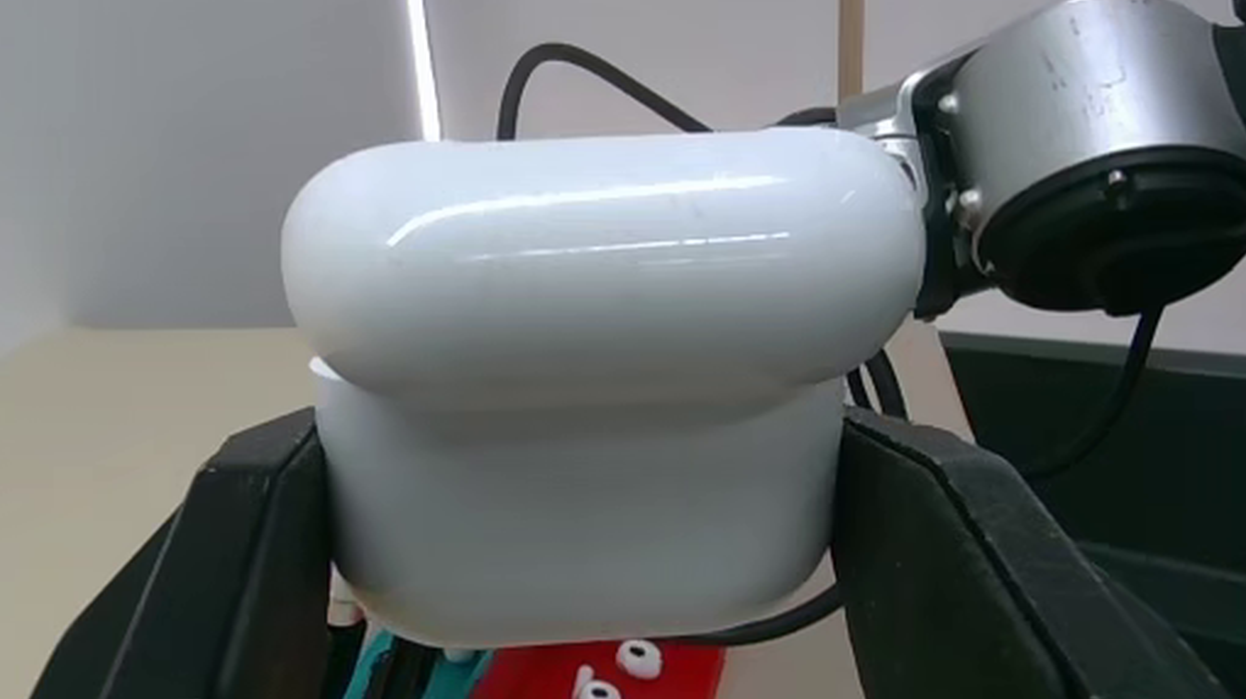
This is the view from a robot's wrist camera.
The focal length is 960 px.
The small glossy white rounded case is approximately 1.8 inches in width.
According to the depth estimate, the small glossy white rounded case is 2.9 inches from the camera.
